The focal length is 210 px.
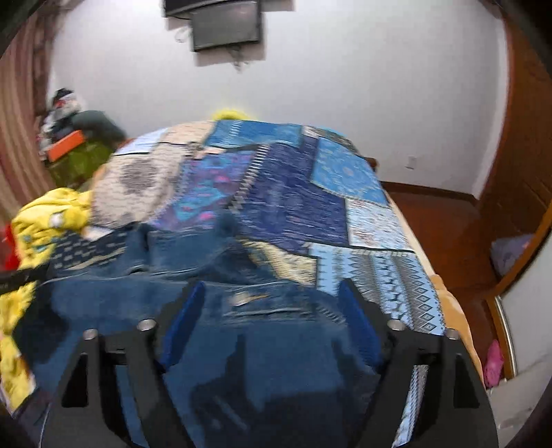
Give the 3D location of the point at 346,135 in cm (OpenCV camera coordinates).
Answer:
(49.7, -60.0, 122.1)

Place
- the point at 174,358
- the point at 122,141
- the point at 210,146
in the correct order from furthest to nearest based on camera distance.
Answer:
the point at 122,141, the point at 210,146, the point at 174,358

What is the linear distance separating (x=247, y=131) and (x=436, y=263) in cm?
114.9

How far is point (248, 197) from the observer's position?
0.385m

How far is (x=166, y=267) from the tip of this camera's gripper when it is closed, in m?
0.154

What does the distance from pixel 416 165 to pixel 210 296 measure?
1665 mm

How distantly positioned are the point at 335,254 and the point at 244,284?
6.70 inches

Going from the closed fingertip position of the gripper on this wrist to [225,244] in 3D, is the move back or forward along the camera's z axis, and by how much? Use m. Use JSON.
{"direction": "forward", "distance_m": 0.109}

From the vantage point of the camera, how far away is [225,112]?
3.890 feet

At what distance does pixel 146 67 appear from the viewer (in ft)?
3.050

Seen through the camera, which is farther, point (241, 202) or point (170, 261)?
point (241, 202)

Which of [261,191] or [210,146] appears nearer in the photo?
[261,191]

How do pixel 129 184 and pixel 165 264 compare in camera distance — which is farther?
pixel 129 184

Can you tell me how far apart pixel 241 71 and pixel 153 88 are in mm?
623

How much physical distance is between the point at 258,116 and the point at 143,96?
2.790 feet

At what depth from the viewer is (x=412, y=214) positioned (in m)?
1.232

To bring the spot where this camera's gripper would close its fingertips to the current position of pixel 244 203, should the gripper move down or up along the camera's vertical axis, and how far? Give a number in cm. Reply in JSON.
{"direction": "up", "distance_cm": 8.1}

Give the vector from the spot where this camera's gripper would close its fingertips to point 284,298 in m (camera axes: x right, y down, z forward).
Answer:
(0.014, 0.033, 0.074)

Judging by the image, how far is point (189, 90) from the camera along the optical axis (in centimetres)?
108.1

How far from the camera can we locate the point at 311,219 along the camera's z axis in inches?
15.71

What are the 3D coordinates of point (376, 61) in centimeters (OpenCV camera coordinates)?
(63.9, -99.6, 85.2)

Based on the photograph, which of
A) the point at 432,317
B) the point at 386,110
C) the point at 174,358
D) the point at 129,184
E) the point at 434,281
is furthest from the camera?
the point at 386,110

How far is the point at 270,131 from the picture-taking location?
0.581 m

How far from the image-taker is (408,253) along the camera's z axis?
309mm

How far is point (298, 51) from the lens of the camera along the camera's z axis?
2.936 feet

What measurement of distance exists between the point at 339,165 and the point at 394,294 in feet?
1.279

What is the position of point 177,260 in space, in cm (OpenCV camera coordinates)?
(-10.7, 3.8, 22.9)
